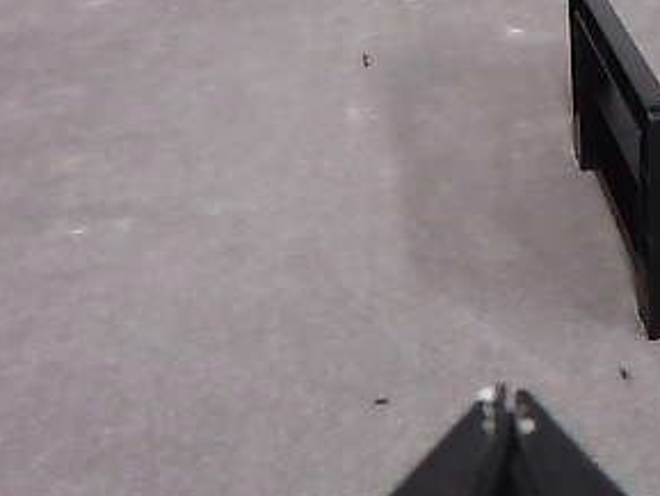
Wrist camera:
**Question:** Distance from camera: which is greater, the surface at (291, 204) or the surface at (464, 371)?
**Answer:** surface at (291, 204)

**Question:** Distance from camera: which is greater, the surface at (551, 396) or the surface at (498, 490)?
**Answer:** surface at (551, 396)

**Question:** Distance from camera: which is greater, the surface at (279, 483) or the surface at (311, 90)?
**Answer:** surface at (311, 90)

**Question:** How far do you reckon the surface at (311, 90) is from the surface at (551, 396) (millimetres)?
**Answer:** 238

